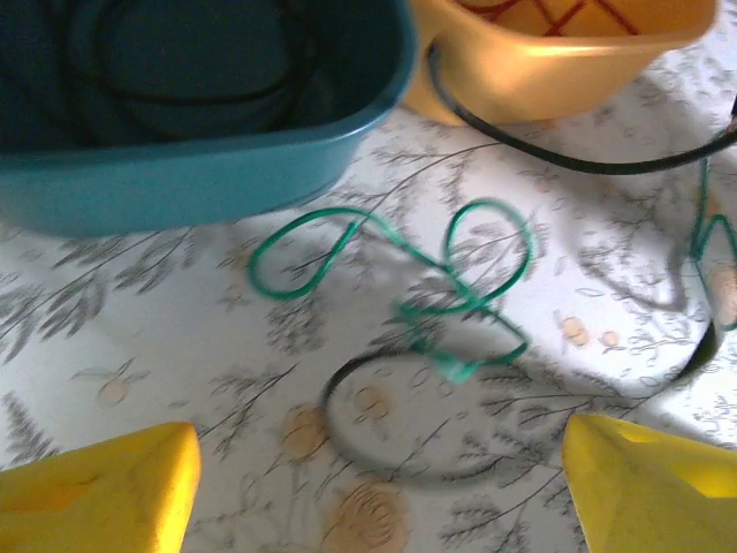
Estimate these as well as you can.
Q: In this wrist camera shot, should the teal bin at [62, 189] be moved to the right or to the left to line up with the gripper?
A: right
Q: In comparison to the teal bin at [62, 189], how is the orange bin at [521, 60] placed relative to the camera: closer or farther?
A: farther
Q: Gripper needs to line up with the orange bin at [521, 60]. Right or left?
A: right
